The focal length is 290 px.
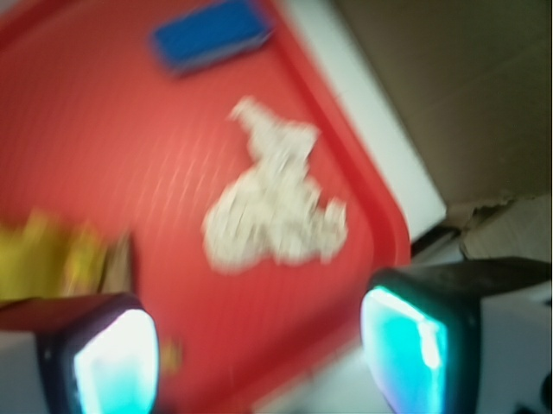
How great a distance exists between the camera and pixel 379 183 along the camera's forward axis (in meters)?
0.189

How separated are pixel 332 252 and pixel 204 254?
8.8 cm

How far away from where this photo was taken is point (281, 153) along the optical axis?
0.193 m

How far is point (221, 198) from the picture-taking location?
0.193 m

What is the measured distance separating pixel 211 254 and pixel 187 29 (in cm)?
15.8

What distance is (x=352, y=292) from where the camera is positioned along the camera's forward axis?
0.199 meters

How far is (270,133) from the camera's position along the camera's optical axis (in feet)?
0.636

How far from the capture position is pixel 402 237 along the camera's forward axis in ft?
0.613

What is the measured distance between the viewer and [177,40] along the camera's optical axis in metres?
0.193

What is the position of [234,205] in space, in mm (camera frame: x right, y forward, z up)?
(-19, 191, 4)

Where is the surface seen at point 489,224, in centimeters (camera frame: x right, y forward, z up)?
(15.9, 18.9, -0.9)

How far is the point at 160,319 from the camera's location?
0.609ft

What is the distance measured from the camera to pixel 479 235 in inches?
7.45

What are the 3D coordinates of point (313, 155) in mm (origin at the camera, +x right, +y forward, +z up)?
(36, 202, 39)
